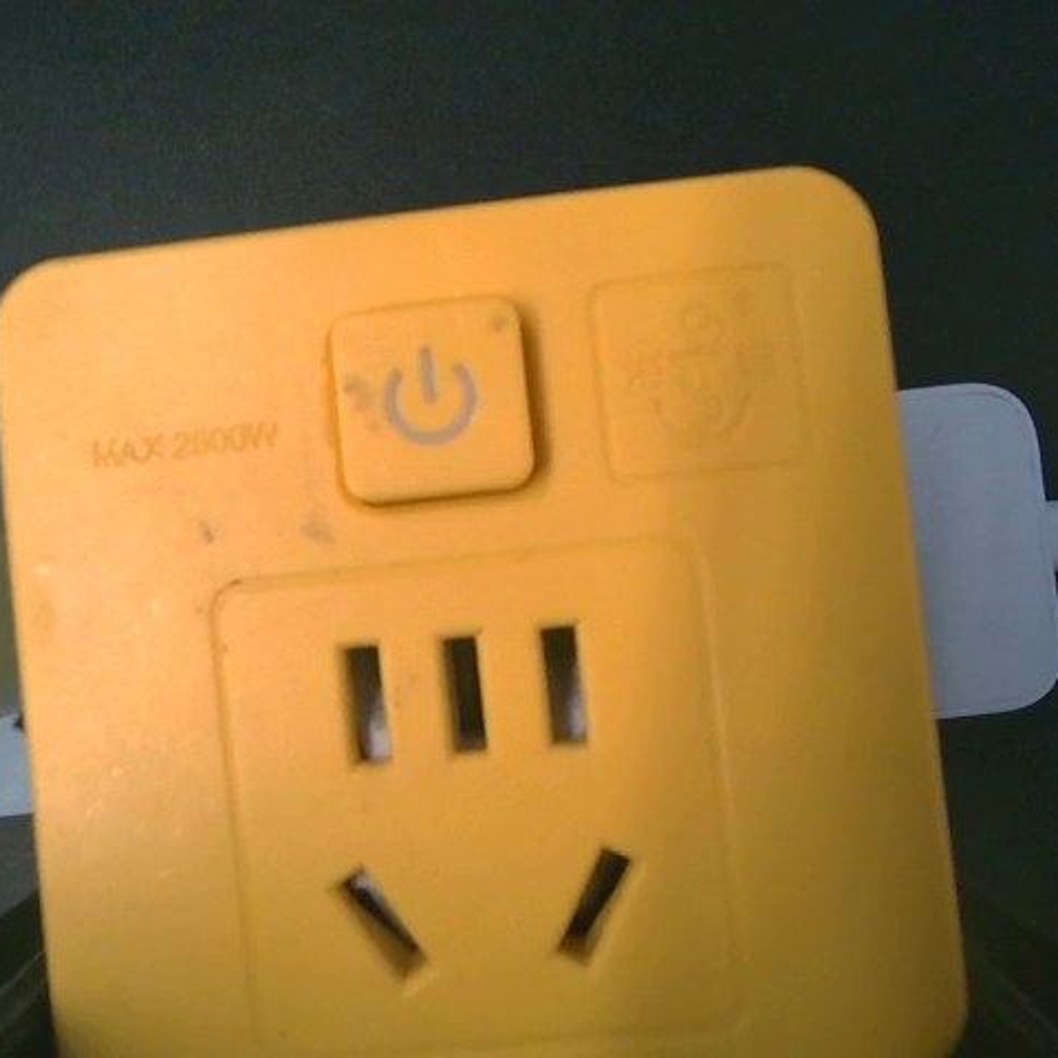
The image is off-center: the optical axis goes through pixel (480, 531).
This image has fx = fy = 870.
- Relative to the camera, where is the power button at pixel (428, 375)? Axes are x right, y down, z forward; units are metres.
= (-0.003, -0.010, 0.058)
